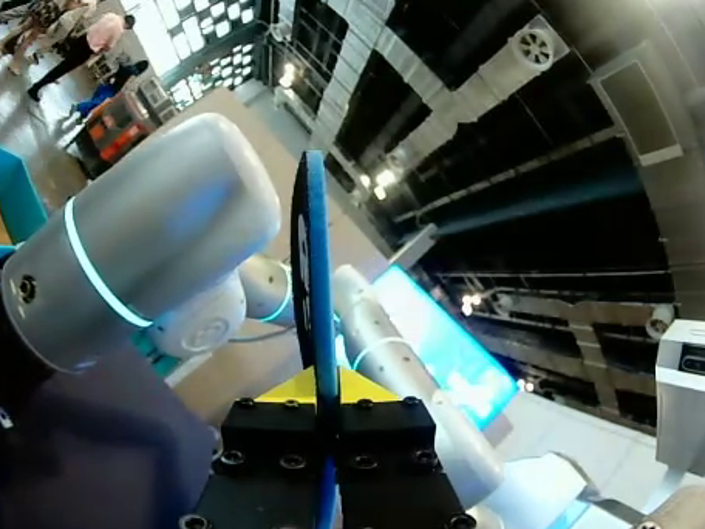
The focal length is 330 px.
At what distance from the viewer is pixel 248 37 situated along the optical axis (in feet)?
20.97

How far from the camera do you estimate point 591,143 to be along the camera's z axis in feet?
10.70

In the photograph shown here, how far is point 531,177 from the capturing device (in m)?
4.52

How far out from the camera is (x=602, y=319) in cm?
470.1

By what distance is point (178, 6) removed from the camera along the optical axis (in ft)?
14.28

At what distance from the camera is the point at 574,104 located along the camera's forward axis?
3.11 meters

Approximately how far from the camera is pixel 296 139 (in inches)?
322.48

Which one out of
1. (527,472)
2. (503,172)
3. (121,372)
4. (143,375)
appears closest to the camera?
(527,472)

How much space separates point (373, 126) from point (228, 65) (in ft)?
13.34

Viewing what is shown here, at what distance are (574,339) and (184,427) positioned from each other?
23.704ft

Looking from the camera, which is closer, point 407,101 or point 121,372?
point 121,372

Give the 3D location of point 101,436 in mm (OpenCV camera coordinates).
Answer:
(-486, 357, 437)

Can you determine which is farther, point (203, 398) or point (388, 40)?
point (388, 40)

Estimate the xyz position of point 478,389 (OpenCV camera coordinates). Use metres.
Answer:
(0.647, 0.642, 1.505)

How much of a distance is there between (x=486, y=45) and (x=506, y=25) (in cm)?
48.2

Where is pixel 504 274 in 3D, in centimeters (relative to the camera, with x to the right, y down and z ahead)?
(326.4, 25.5, 648.6)

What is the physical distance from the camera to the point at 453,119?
463.3 cm

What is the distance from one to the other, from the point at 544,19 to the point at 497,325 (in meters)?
7.03

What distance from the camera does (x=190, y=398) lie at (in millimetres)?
1831

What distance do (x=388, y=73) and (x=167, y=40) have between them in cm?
474.1

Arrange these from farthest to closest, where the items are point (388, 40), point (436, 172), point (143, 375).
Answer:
point (436, 172)
point (388, 40)
point (143, 375)

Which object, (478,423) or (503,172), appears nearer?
(478,423)

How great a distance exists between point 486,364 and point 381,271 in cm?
95.2
